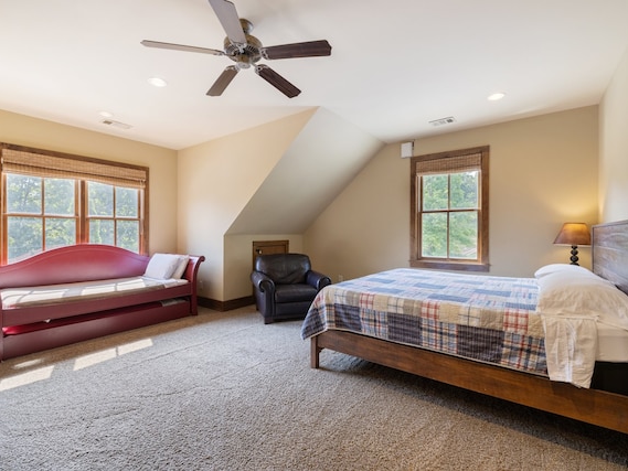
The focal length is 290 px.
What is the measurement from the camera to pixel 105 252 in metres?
4.20

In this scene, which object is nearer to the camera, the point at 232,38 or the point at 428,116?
the point at 232,38

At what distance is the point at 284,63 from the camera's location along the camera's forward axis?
2.50 metres

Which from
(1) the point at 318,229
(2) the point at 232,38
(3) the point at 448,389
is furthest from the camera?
(1) the point at 318,229

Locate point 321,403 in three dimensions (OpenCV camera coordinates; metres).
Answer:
(0.06, 1.19, 2.06)

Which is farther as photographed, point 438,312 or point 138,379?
point 138,379

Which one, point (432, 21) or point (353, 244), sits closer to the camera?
point (432, 21)

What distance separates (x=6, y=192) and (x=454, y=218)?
5841 millimetres

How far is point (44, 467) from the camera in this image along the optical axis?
1.51 m

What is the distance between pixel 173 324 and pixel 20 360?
1403mm

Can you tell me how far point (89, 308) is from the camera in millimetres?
3273

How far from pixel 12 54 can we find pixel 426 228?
4.87m

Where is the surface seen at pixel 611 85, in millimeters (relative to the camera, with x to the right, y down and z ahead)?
(2805, -1411, 2709)

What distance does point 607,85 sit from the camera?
284cm

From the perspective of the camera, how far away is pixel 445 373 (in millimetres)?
1975

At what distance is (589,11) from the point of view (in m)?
1.90

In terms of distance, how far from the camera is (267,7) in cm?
190

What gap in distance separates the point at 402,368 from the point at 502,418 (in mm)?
662

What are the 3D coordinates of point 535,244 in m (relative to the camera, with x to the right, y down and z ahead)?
(2.79, 0.11, 3.63)

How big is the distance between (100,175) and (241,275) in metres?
2.49

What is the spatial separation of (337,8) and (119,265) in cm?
431

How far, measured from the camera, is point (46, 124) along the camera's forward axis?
12.5 feet

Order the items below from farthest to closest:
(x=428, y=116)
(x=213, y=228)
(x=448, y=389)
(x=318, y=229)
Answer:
(x=318, y=229) → (x=213, y=228) → (x=428, y=116) → (x=448, y=389)
